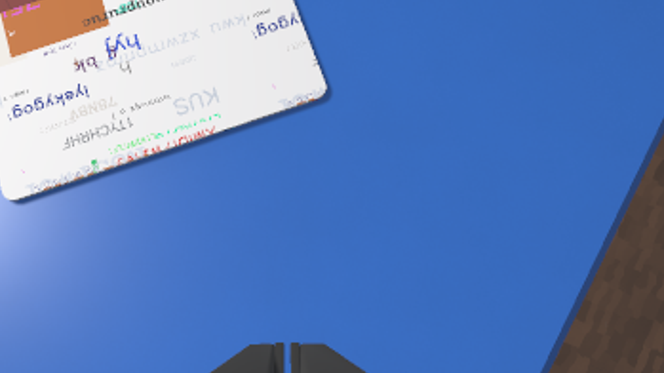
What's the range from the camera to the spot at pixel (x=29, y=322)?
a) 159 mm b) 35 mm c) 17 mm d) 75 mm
a

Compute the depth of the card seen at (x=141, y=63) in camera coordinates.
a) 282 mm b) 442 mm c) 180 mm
c

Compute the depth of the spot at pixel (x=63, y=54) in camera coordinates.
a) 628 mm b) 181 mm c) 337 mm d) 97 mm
b

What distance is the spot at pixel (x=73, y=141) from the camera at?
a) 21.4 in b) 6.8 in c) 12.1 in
b

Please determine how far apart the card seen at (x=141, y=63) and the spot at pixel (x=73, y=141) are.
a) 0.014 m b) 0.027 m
b

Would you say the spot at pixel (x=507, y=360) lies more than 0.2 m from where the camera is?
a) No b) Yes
a

